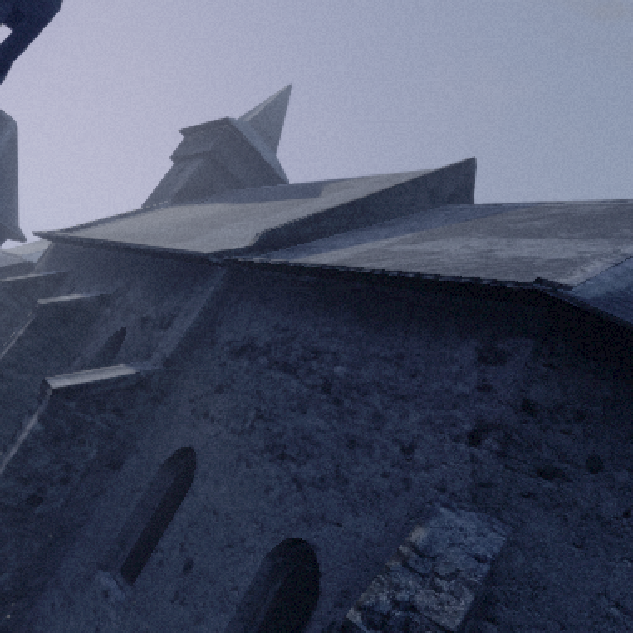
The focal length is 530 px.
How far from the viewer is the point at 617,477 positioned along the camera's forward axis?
482 centimetres

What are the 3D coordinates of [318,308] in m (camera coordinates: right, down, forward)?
(0.04, -0.13, 7.89)

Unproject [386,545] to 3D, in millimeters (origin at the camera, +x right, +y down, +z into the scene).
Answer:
(678, 2197, 5133)

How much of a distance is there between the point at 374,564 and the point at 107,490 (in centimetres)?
546

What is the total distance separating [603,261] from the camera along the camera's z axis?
6.01 metres

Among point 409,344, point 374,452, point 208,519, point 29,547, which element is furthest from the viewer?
point 29,547

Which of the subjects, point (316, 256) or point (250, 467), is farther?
point (316, 256)

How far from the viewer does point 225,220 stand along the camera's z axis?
1425 cm

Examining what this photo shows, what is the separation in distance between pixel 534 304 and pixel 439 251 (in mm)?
2703

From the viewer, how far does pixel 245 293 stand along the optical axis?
9500mm

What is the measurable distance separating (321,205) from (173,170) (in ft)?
45.7

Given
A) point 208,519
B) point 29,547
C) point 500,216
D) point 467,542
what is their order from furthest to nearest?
1. point 500,216
2. point 29,547
3. point 208,519
4. point 467,542

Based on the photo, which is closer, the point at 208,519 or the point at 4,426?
the point at 208,519

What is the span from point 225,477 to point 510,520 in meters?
3.81

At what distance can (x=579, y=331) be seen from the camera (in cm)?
528

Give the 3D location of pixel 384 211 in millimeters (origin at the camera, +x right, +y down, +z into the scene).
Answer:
(1568, -2395, 12037)

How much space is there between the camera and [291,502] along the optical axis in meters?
6.18

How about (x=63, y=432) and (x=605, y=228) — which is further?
(x=63, y=432)

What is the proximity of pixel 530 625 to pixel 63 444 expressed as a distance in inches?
275

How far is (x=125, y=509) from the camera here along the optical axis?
8213 mm

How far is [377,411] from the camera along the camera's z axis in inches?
240

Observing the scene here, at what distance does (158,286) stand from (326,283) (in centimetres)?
468

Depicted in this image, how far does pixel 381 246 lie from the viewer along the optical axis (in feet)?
29.8
